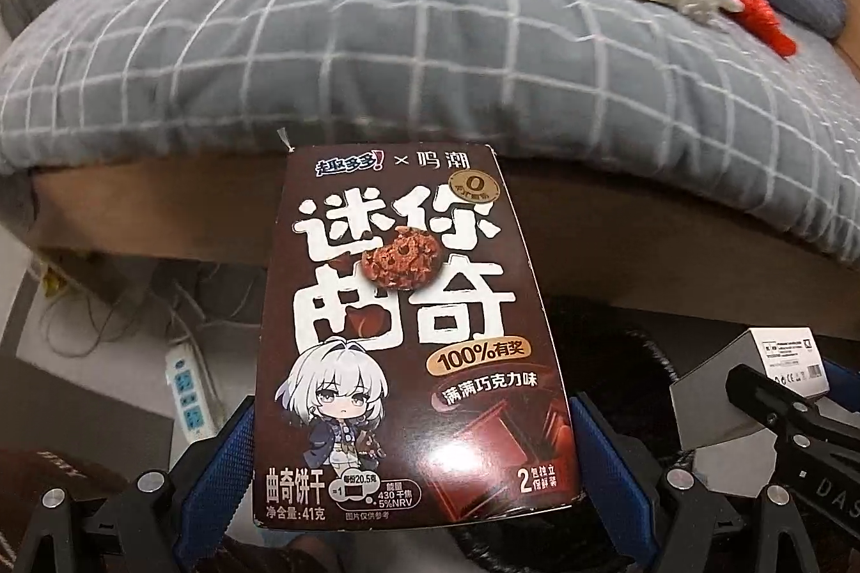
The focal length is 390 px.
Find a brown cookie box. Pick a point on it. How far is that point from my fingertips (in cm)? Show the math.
Where the fingertips would meet: at (413, 401), depth ≈ 13.1 cm
Brown cookie box: at (408, 340), depth ≈ 11.4 cm
Ahead = object depth - fingertip depth = 11.4 - 13.1 = -1.7 cm
Right of the fingertips ≈ -0.1 cm
Down from the fingertips ≈ -2.3 cm
Distance = √(ahead² + right² + down²) = √((-1.7)² + (-0.1)² + (-2.3)²) = 2.9 cm
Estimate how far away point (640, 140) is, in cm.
17.6
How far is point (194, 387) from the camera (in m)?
0.56
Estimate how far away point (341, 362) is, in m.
0.11
